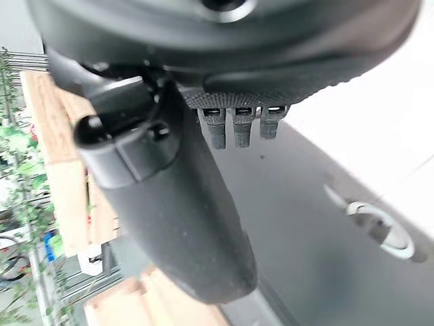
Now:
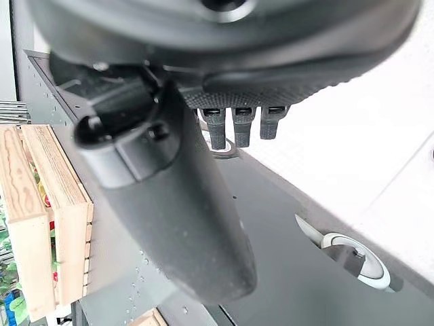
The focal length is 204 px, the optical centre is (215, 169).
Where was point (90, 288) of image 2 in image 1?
[119, 232]
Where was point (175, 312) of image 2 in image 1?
hidden
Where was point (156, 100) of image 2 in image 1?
on the gripper
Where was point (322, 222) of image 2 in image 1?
[349, 191]
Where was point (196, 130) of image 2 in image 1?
on the gripper
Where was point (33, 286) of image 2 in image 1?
[70, 224]
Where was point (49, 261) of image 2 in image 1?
[84, 203]
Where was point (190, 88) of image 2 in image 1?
on the gripper
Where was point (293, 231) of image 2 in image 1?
[319, 197]
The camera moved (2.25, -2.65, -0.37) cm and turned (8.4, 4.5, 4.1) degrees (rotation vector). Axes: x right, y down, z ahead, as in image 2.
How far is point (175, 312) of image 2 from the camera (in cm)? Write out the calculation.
In image 1: hidden, so can't triangulate
Depth by eye ≈ 26.7 cm
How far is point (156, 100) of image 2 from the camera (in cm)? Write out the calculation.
In image 1: it moves with the camera, so can't triangulate
Depth by eye ≈ 5.2 cm
